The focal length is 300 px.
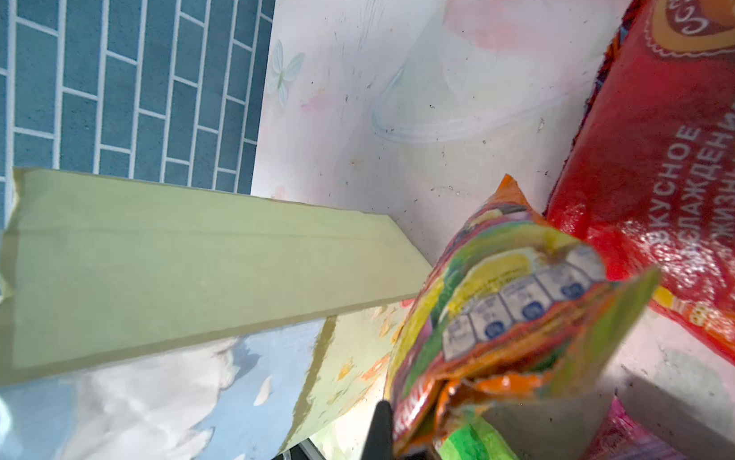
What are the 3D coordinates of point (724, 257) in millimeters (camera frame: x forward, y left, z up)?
(117, -151, -10)

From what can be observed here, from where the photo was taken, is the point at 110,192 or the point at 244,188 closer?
the point at 110,192

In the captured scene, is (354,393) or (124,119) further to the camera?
(124,119)

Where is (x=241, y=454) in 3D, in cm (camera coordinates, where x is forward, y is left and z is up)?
(20.8, 8.6, -14.4)

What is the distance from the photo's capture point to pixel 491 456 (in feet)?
0.624

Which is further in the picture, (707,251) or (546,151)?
(546,151)

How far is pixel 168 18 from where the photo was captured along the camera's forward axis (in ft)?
1.674

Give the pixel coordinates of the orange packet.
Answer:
(501, 305)

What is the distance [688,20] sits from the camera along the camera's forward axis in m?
0.135

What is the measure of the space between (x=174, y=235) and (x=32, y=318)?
0.207ft

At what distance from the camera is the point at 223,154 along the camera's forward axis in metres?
0.615

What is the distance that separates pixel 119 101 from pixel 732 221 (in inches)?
26.52

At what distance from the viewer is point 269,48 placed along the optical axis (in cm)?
57.0

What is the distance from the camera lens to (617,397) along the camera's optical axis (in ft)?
0.624

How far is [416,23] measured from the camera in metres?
0.336

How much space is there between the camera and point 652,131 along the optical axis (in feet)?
0.446

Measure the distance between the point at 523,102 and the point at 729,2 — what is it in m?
0.127

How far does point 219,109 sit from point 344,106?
1.004ft
